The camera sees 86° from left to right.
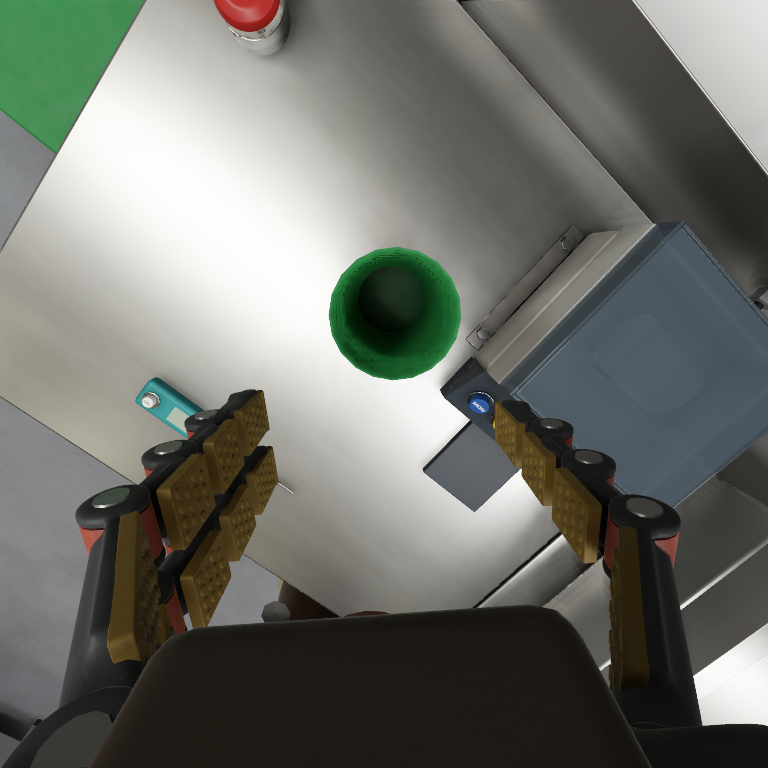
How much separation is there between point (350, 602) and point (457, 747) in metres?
0.70

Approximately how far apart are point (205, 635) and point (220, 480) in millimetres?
106

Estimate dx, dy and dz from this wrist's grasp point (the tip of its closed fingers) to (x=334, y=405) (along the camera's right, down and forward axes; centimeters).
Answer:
(-6.5, 0.5, 37.7)

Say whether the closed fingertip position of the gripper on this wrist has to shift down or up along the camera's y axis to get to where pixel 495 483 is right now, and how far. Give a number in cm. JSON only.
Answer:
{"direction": "down", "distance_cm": 11.4}

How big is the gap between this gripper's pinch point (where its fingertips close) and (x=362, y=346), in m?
0.11

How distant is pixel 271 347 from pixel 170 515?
0.43m

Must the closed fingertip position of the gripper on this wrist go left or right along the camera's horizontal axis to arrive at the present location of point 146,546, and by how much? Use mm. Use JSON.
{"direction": "left", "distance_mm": 49}

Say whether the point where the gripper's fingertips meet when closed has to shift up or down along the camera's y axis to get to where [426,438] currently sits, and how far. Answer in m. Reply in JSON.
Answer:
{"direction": "down", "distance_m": 0.051}

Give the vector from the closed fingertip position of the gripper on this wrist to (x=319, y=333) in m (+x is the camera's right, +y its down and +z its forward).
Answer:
(-0.081, -0.087, 0.349)

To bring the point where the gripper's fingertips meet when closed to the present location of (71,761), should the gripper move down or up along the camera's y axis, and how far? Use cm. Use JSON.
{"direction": "down", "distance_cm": 1.7}

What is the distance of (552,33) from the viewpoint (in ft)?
1.21

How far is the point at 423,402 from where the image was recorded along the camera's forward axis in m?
0.55

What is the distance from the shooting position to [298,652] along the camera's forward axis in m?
0.03

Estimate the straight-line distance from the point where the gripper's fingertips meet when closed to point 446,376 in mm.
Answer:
379

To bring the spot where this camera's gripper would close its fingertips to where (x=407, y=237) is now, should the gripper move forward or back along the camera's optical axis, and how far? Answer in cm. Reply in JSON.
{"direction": "forward", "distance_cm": 31.7}

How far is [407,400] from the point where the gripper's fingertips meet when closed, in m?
0.38

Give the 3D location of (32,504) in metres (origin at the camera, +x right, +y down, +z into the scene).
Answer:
(-1.361, 0.467, 1.595)

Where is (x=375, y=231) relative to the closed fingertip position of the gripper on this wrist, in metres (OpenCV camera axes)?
(-0.010, -0.202, 0.315)

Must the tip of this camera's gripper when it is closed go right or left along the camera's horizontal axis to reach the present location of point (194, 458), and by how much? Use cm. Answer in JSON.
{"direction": "left", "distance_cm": 5.3}

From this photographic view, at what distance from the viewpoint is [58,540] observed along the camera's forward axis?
1.65 meters
